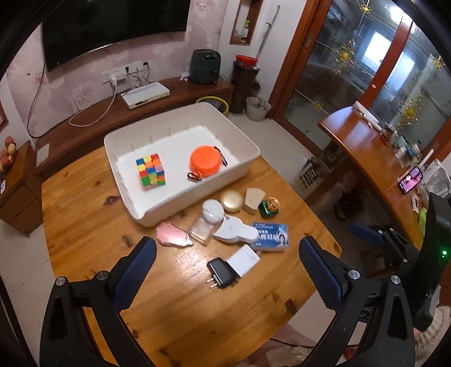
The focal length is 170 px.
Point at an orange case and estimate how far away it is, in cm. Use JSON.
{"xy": [204, 164], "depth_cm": 39.9}
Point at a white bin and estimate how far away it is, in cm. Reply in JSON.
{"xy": [176, 197], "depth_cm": 29.6}
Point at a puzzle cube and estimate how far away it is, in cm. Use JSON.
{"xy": [150, 172], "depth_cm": 34.1}
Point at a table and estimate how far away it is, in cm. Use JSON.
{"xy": [84, 225], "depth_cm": 29.3}
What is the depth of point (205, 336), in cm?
23.7
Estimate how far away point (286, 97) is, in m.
1.52
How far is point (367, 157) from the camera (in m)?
0.56
